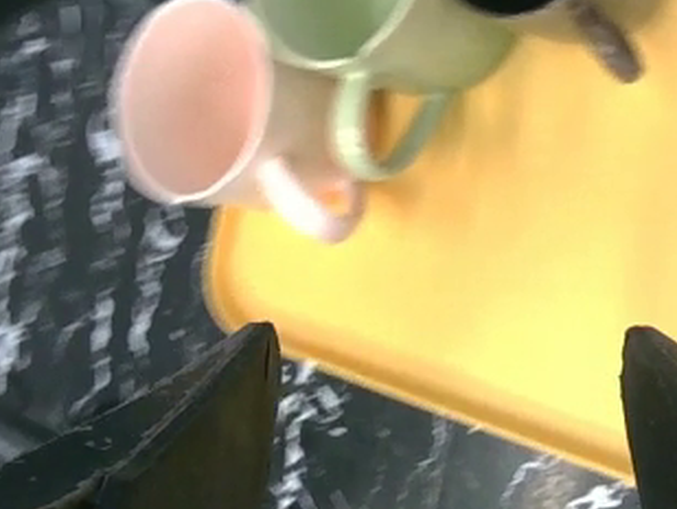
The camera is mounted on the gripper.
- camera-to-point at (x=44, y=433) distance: 565 millimeters
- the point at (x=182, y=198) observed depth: 362 millimeters
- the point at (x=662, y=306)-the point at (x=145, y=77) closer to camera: the point at (x=662, y=306)
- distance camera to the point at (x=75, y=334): 549 millimeters
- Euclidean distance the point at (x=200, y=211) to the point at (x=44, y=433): 188 millimeters
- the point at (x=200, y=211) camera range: 488 millimeters
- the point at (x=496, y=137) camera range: 374 millimeters
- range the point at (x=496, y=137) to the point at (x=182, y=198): 136 millimeters
